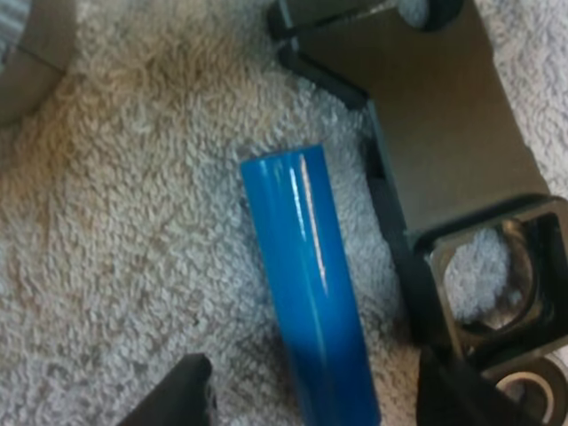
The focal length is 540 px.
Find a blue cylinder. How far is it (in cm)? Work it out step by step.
Position in the image: (287, 184)
Edge pixels: (273, 301), (350, 284)
Size in the image = √((350 - 273)² + (301 - 284)²) = 79 px
Actual size ≈ 1.6 cm
Depth = focal length · actual size / size in the image = 540 · 1.6 / 79 = 10.9 cm
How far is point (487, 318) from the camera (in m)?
0.131
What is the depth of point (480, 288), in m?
0.130
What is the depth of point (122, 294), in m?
0.115
